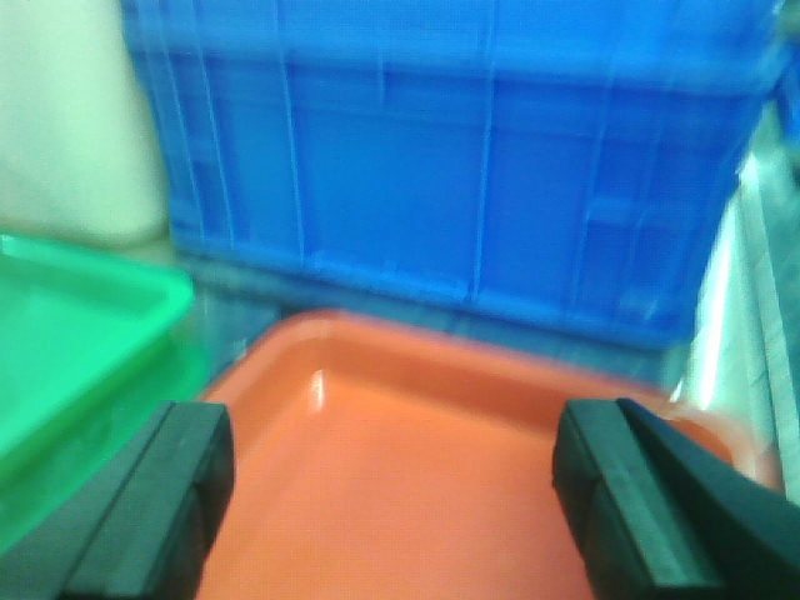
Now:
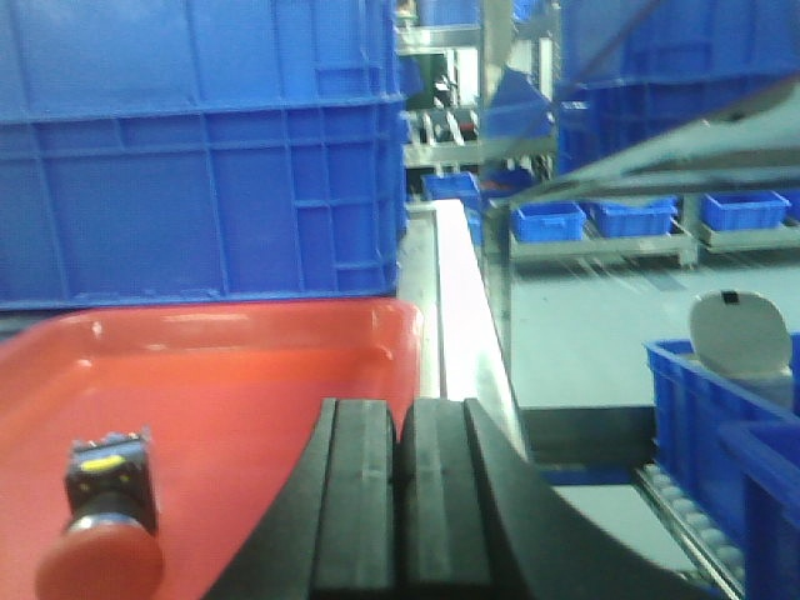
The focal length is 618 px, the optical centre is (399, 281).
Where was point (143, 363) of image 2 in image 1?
[381, 397]
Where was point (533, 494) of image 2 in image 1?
on the gripper
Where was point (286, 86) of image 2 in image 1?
[620, 53]
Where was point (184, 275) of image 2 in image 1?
[430, 260]
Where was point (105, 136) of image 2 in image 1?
[367, 88]
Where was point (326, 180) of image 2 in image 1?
[643, 190]
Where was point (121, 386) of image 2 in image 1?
[358, 440]
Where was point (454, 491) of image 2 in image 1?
on the gripper
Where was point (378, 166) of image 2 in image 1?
[725, 180]
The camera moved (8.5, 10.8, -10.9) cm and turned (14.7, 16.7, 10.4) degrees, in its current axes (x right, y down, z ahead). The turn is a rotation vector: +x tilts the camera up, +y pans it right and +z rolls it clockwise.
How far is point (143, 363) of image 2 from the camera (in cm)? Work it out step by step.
In image 1: (381, 397)
Lens distortion: small
With the camera's turn undone = (381, 397) rotated by (-14.7, -16.7, -10.4) degrees = (224, 604)
Shift in y = 604 - 363 = 241 px
Pixels from centre = 604 - 281 = 323 px
Depth = (focal length × move down - pixels from centre × move ahead) / shift = (618 × 10.8 - 323 × (-10.9)) / 241 = (6674.4 - (-3520.7)) / 241 = 10195.1 / 241 = 42.3 cm
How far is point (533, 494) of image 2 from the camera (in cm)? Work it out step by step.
In image 1: it moves with the camera, so can't triangulate
Depth by eye ≈ 8.3 cm
